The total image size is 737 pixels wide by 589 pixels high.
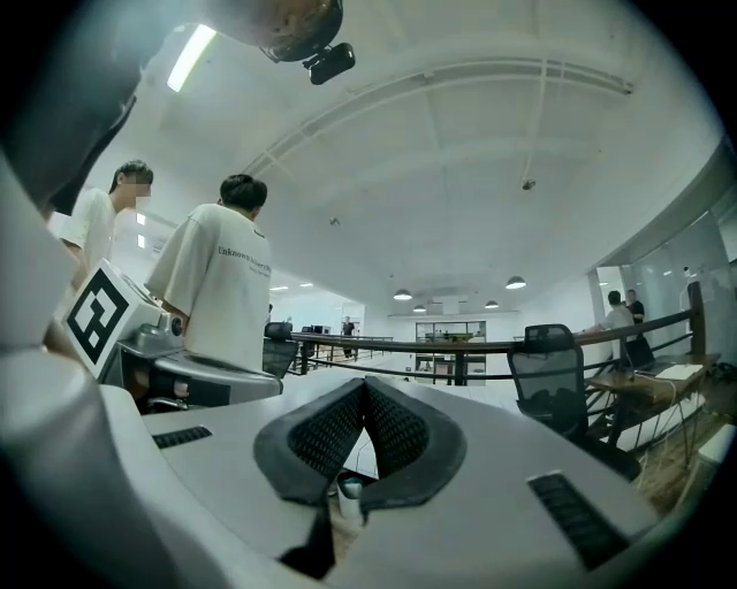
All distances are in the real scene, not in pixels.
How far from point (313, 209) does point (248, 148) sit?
177.3cm

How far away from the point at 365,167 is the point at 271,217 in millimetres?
1961

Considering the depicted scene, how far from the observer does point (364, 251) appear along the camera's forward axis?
4.850m

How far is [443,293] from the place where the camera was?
636.4cm

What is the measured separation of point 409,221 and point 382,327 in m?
3.809

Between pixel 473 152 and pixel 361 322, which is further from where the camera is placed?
pixel 361 322

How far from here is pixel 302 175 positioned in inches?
101.40

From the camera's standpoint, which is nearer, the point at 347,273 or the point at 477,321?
the point at 347,273

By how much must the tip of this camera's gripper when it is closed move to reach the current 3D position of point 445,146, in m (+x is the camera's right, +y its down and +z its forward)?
(1.119, -2.145, 1.871)

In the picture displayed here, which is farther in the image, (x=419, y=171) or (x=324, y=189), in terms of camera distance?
(x=324, y=189)

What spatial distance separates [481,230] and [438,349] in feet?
12.355

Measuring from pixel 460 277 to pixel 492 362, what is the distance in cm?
379.1

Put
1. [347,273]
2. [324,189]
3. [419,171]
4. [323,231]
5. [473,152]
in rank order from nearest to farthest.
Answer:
[473,152] → [419,171] → [324,189] → [323,231] → [347,273]

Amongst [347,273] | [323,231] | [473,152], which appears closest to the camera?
[473,152]

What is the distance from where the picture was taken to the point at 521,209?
2744mm

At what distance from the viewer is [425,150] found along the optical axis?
6.865ft

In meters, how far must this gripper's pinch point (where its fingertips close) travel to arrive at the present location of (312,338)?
1.636

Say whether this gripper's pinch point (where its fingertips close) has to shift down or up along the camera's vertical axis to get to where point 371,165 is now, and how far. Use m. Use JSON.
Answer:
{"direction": "up", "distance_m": 2.066}

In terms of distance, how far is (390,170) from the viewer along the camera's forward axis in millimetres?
2519

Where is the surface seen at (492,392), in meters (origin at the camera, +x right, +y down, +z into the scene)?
(0.666, 0.554, 0.739)

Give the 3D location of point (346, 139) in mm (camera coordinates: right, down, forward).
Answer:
(-324, -2168, 2026)

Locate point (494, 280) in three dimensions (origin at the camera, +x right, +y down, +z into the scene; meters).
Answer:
(4.643, -0.374, 5.580)

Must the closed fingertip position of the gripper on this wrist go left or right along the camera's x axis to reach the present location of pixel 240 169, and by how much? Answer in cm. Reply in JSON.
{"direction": "left", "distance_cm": 199.8}

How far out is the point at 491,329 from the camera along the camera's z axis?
18.266 ft

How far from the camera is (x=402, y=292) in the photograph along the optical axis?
15.542 feet

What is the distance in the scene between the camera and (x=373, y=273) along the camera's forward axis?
19.380 ft

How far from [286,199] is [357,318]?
406.2 centimetres
